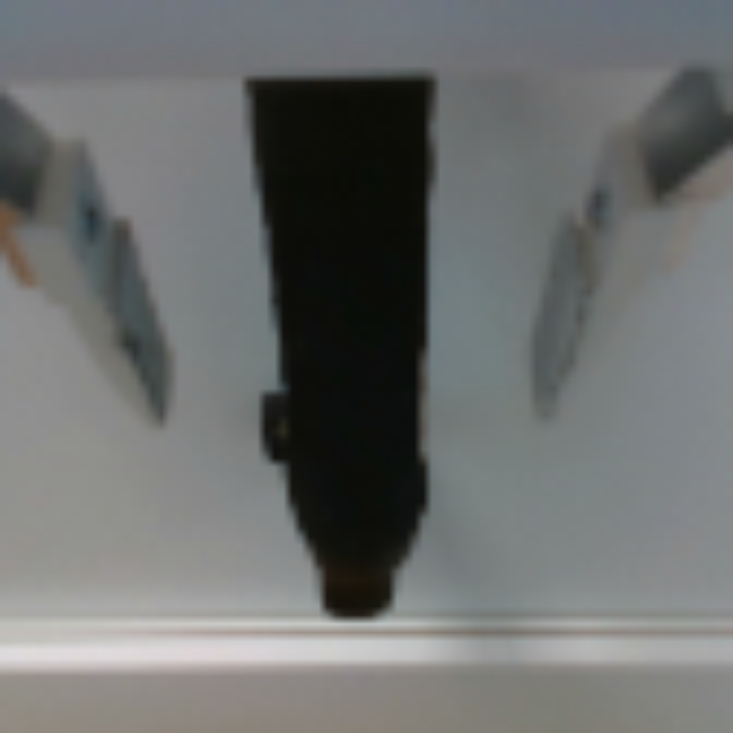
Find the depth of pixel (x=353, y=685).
Approx. 18.7 in
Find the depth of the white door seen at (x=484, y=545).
Approx. 17.7 in
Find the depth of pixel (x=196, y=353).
Approx. 14.4 in
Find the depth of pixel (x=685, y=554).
Approx. 18.0 in
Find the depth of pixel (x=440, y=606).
Approx. 18.8 in
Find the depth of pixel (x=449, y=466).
Approx. 16.3 in
